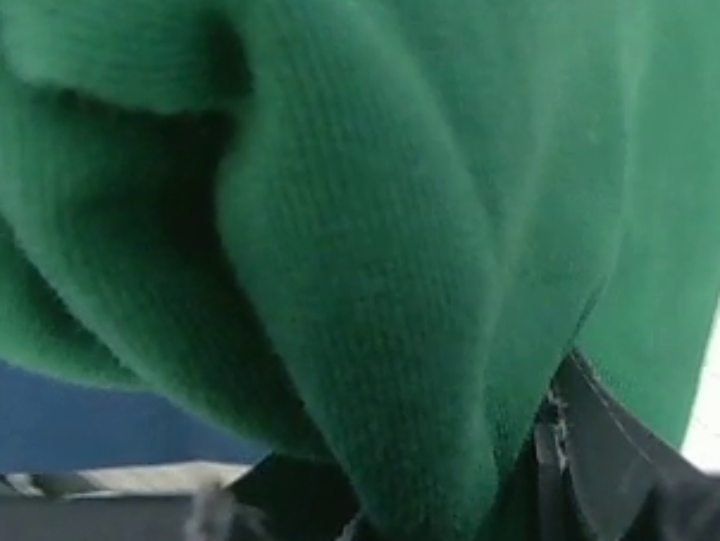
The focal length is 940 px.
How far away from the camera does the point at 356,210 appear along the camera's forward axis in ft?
0.277

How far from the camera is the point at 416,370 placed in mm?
86

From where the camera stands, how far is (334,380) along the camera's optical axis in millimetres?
86

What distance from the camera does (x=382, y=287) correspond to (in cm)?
8.5

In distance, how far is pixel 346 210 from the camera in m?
0.084

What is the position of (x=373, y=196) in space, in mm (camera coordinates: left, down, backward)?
(-1, -7, -85)

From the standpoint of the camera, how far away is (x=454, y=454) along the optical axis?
0.288 ft

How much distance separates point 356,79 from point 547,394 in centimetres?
4.5

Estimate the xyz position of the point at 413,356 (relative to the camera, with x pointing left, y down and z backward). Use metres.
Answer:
(-0.005, 0.008, -0.086)

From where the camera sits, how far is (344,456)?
0.087 metres

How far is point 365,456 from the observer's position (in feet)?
0.283

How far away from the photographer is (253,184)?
0.086 metres

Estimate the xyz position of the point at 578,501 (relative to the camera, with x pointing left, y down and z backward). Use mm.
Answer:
(-18, 19, -77)
